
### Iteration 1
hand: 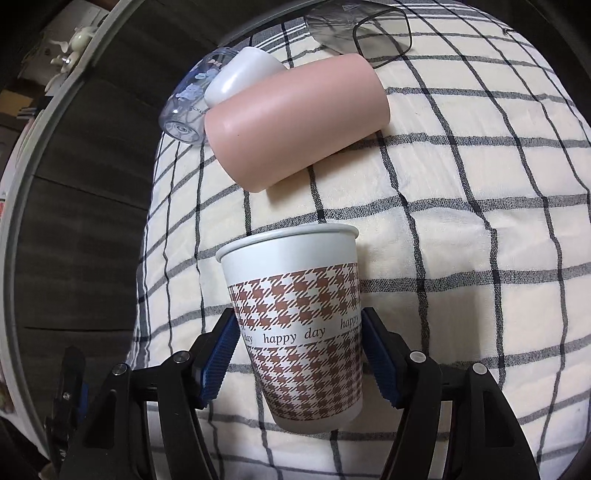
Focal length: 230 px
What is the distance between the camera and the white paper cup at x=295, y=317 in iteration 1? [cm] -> 8.2
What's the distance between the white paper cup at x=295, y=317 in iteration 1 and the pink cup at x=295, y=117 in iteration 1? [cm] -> 10.2

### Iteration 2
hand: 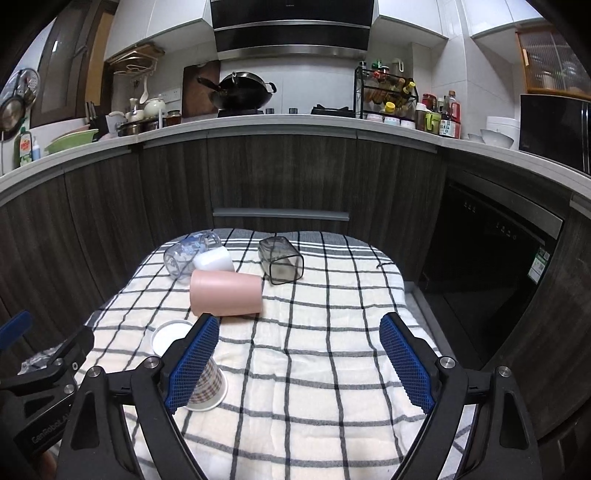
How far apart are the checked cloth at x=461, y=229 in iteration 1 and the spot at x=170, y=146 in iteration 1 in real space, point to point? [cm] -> 36.8
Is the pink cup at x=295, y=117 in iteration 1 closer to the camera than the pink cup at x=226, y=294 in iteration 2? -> Yes
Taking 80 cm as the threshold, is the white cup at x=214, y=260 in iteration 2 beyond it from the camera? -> No
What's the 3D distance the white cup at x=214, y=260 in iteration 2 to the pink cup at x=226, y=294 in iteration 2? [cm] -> 9.0
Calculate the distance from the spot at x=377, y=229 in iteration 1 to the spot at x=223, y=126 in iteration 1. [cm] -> 11.1
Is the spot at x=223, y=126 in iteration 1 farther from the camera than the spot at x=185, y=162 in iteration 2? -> No
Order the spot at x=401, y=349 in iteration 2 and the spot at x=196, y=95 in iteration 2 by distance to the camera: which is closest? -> spot at x=401, y=349 in iteration 2
